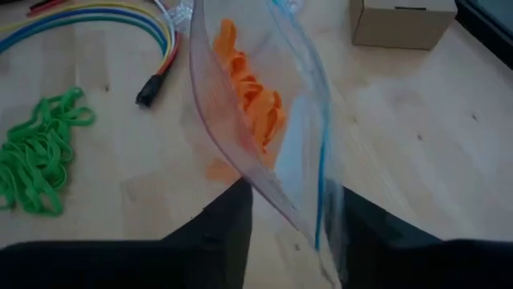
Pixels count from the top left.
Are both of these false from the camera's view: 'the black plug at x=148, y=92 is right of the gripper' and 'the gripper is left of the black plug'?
yes
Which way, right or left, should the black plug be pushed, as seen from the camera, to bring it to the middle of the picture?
right
